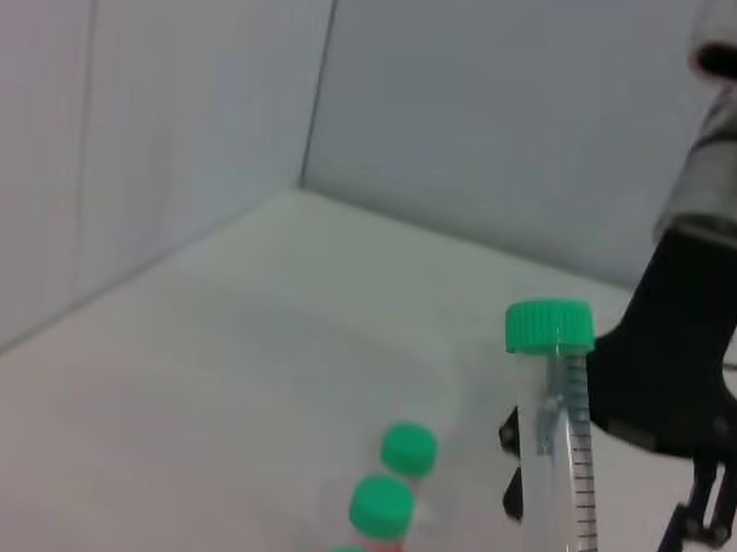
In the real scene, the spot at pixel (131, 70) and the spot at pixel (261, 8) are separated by 17.3 centimeters, point to point.
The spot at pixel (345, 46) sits 80.3 centimeters from the camera.
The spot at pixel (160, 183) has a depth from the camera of 59.8 centimeters.
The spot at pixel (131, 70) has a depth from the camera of 51.4 centimeters.
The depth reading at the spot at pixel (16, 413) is 43.7 centimeters.
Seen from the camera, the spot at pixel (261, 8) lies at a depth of 65.0 centimeters.
